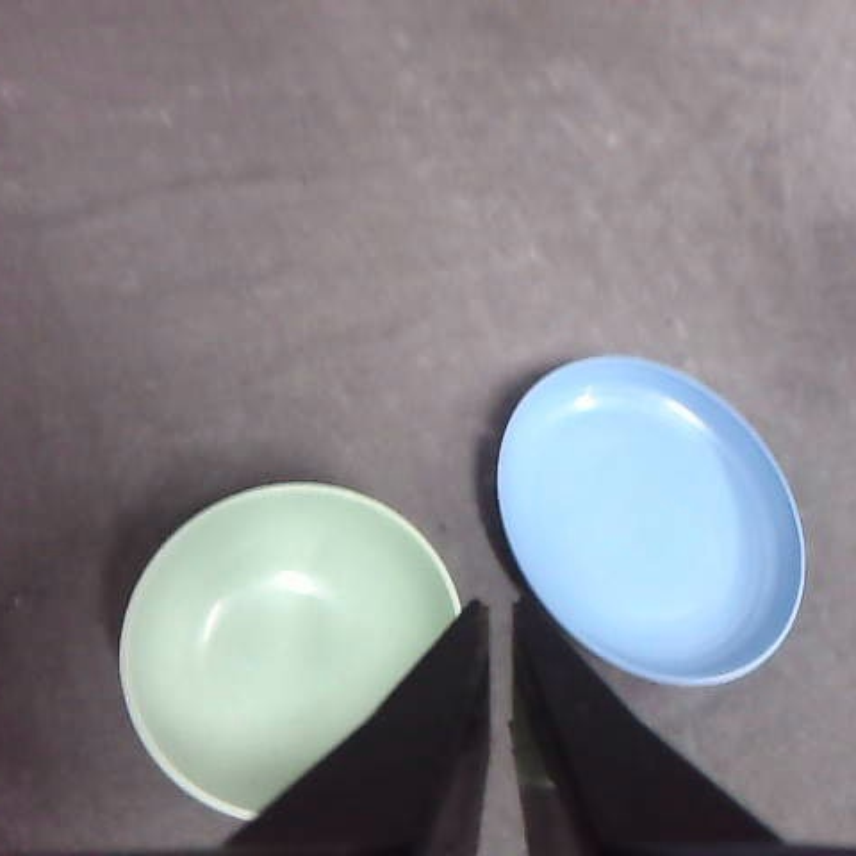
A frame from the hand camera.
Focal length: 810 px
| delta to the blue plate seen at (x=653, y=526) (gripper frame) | right 0.089 m, down 0.152 m, forward 0.325 m |
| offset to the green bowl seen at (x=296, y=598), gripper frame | left 0.099 m, down 0.141 m, forward 0.231 m |
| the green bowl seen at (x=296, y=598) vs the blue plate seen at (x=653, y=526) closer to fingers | the green bowl |
